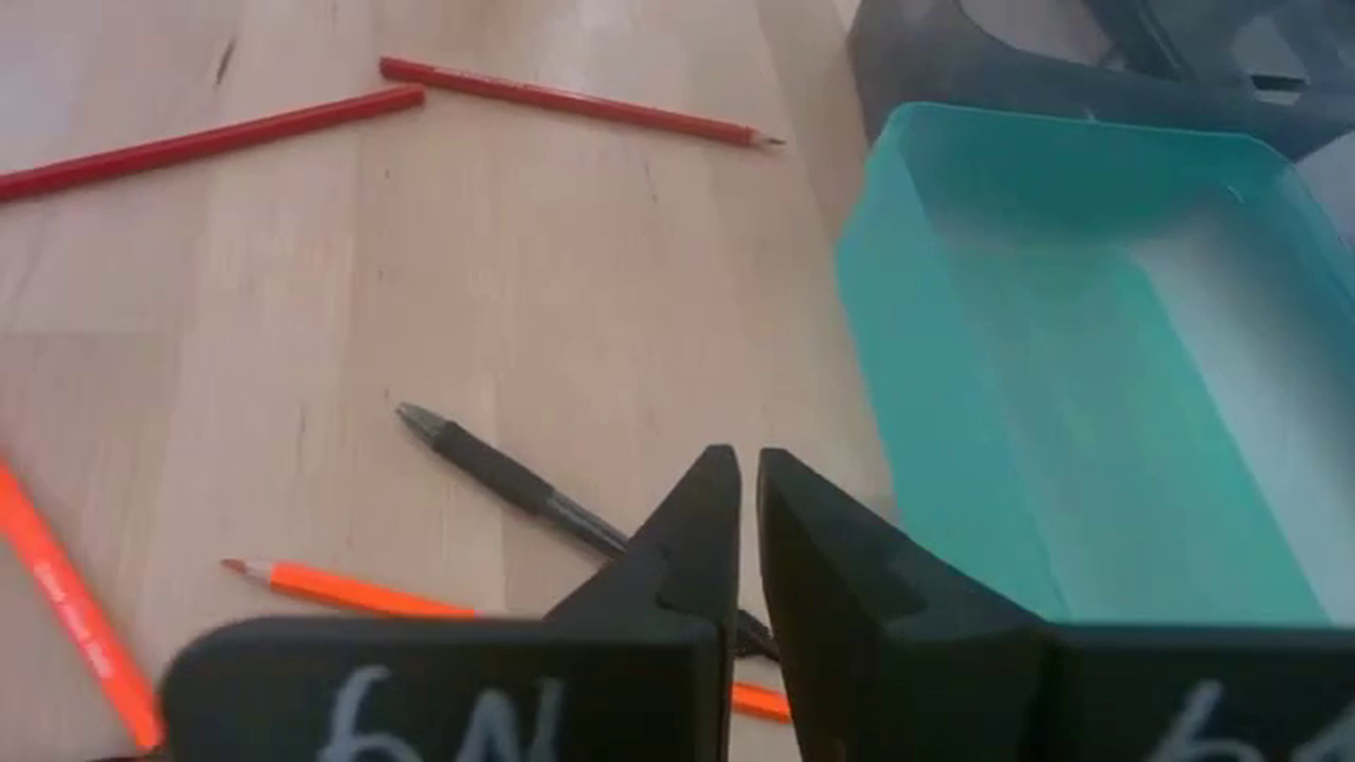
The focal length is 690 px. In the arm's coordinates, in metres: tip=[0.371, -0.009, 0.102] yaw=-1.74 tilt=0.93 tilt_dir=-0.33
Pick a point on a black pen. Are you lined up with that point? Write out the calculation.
Black pen: pixel (511, 479)
Where the gripper would land if it went straight down: (631, 637)
Error right in the image ≈ -0.040 m
Error up in the image ≈ 0.044 m
Image right, in the arm's axes = (cos(yaw), sin(yaw)) = (cos(-1.74), sin(-1.74)) = (-0.168, -0.986)
Image up, in the arm's axes = (-sin(yaw), cos(yaw)) = (0.986, -0.168)
Move = error right * image right + error up * image up = -0.040 * (-0.168, -0.986) + 0.044 * (0.986, -0.168) = (0.050, 0.032) m
New position = tip + move = (0.371, -0.009) + (0.050, 0.032) = (0.421, 0.023) m
Distance to move = sqrt(0.050^2 + 0.032^2) = 0.059 m
Lined up (within 0.02 m)? 0.059 >= 0.02, so no
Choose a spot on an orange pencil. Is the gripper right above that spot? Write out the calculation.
Orange pencil: pixel (123, 684)
Where the gripper would land if it went straight down: (631, 637)
Error right in the image ≈ -0.127 m
Error up in the image ≈ -0.019 m
Image right, in the arm's axes = (cos(yaw), sin(yaw)) = (cos(-1.74), sin(-1.74)) = (-0.168, -0.986)
Image up, in the arm's axes = (-sin(yaw), cos(yaw)) = (0.986, -0.168)
Move = error right * image right + error up * image up = -0.127 * (-0.168, -0.986) + (-0.019) * (0.986, -0.168) = (0.003, 0.128) m
New position = tip + move = (0.371, -0.009) + (0.003, 0.128) = (0.374, 0.119) m
Distance to move = sqrt(0.003^2 + 0.128^2) = 0.128 m
Lined up (within 0.02 m)? 0.128 >= 0.02, so no
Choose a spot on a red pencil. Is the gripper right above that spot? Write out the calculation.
Red pencil: pixel (403, 70)
Where the gripper would land if it went straight down: (631, 637)
Error right in the image ≈ -0.107 m
Error up in the image ≈ 0.214 m
Image right, in the arm's axes = (cos(yaw), sin(yaw)) = (cos(-1.74), sin(-1.74)) = (-0.168, -0.986)
Image up, in the arm's axes = (-sin(yaw), cos(yaw)) = (0.986, -0.168)
Move = error right * image right + error up * image up = -0.107 * (-0.168, -0.986) + 0.214 * (0.986, -0.168) = (0.229, 0.070) m
New position = tip + move = (0.371, -0.009) + (0.229, 0.070) = (0.600, 0.061) m
Distance to move = sqrt(0.229^2 + 0.070^2) = 0.239 m
Lined up (within 0.02 m)? 0.239 >= 0.02, so no
